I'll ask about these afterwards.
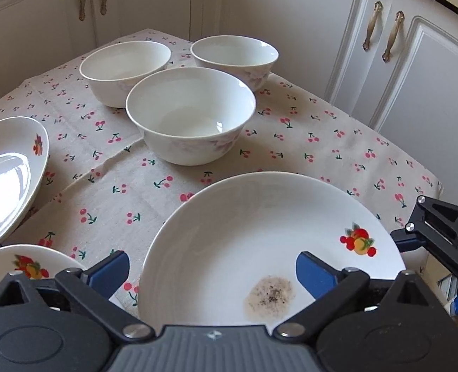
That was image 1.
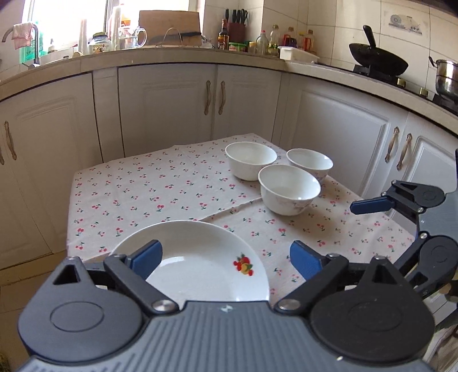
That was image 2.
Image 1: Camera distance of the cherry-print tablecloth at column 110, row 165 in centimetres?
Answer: approximately 22.8 cm
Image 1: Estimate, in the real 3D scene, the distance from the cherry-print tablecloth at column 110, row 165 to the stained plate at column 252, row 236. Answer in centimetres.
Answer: approximately 14.5 cm
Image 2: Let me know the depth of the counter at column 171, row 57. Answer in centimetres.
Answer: approximately 58.8 cm
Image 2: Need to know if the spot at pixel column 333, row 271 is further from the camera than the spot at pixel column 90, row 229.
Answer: no
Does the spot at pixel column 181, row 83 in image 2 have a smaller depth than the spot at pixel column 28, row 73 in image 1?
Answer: no
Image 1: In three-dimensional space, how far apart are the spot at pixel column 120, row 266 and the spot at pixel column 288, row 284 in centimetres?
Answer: approximately 11.4 cm
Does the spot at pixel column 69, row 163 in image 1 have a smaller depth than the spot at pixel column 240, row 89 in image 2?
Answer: yes
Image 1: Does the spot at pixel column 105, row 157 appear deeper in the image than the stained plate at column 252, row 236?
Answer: yes
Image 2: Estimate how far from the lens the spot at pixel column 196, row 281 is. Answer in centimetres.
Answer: approximately 24.9 cm
